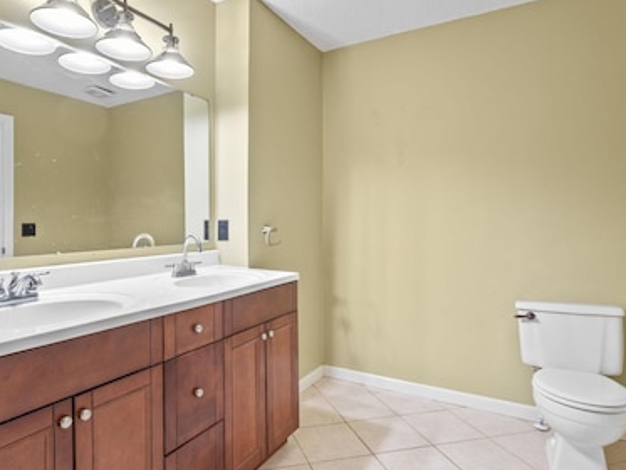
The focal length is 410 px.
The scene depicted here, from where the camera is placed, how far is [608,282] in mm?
2324

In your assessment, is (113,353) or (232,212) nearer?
(113,353)

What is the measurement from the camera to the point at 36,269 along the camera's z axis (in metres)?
1.45

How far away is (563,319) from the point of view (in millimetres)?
2264

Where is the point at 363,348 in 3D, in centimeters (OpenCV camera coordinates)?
(32, 78, 292)

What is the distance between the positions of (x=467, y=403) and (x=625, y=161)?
159cm

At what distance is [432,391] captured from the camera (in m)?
2.73

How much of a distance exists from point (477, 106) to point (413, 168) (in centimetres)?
51

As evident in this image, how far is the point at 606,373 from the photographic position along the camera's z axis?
220 centimetres

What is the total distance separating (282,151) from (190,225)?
2.51 ft

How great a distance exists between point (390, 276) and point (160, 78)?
73.5 inches

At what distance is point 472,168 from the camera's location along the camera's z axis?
258 centimetres

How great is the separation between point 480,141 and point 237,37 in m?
1.56

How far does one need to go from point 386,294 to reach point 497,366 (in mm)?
750

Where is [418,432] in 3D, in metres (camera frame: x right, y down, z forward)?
(0.55, 1.06, 2.31)

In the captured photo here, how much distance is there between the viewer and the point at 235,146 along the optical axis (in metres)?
2.25

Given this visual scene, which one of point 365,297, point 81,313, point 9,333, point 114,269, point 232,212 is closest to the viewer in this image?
point 9,333

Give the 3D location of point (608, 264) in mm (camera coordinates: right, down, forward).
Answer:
(1525, 149, 2326)

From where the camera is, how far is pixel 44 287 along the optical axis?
147cm

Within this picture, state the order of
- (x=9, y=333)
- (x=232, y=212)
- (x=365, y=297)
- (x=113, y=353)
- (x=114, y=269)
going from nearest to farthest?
(x=9, y=333) → (x=113, y=353) → (x=114, y=269) → (x=232, y=212) → (x=365, y=297)

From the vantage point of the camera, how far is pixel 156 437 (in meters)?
1.27

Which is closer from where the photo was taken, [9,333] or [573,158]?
[9,333]
